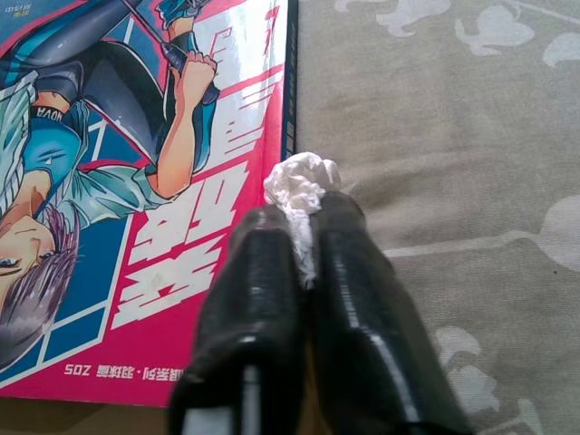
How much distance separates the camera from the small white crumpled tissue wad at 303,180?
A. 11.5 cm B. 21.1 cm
A
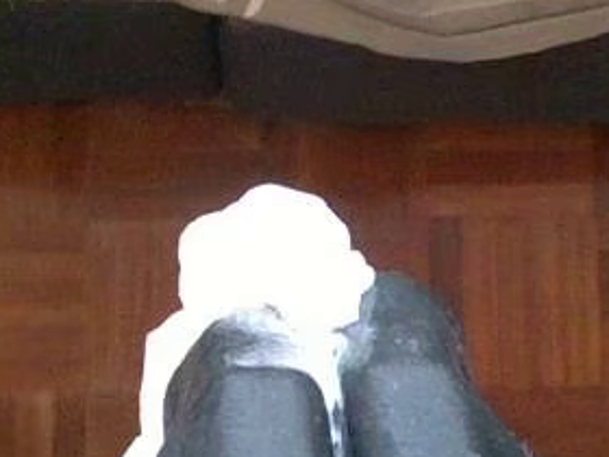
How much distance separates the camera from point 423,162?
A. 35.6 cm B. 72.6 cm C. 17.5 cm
B
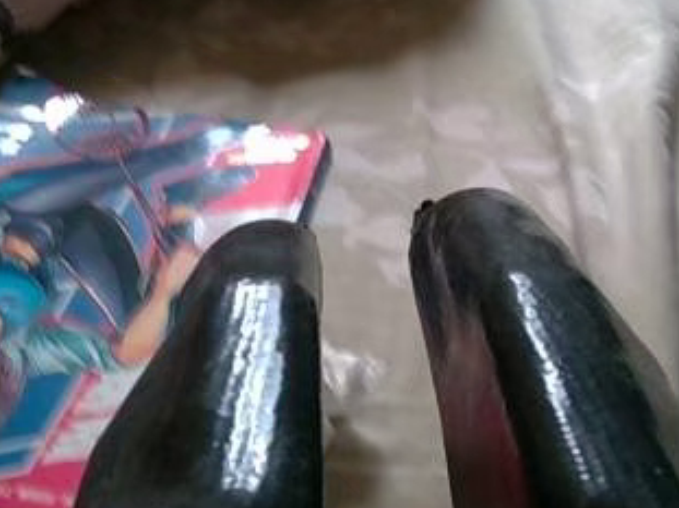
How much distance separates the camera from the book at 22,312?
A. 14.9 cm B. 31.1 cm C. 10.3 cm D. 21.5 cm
B
